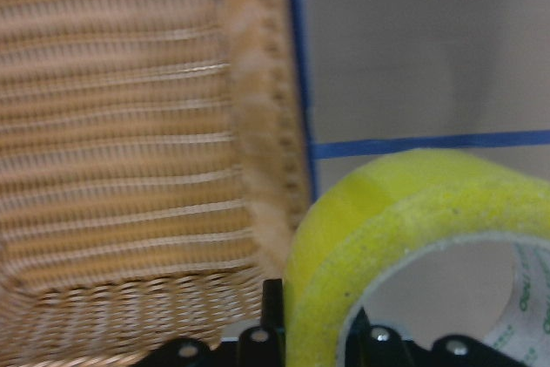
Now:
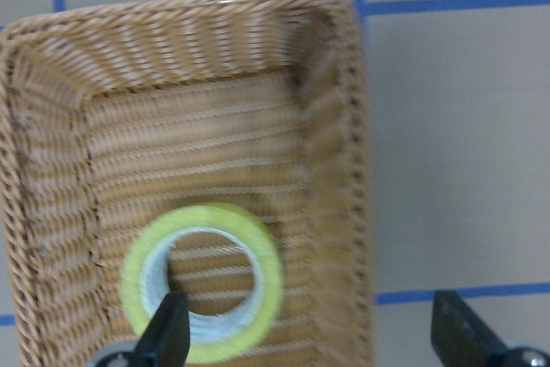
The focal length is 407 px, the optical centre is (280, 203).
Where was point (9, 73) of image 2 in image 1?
out of view
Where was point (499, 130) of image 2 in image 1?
out of view
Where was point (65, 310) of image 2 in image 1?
out of view
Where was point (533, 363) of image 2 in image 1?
on the gripper
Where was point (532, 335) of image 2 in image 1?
hidden
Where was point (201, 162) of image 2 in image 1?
out of view
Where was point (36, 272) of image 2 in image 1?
out of view
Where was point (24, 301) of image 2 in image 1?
out of view
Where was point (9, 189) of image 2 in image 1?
out of view
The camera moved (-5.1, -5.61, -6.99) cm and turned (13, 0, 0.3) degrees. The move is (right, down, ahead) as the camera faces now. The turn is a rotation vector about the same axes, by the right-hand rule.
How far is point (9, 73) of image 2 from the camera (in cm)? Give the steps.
Same point in image 1: out of view, so can't triangulate
Depth by eye ≈ 26.2 cm
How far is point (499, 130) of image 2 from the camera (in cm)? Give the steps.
Same point in image 1: out of view, so can't triangulate
Depth by eye ≈ 33.5 cm
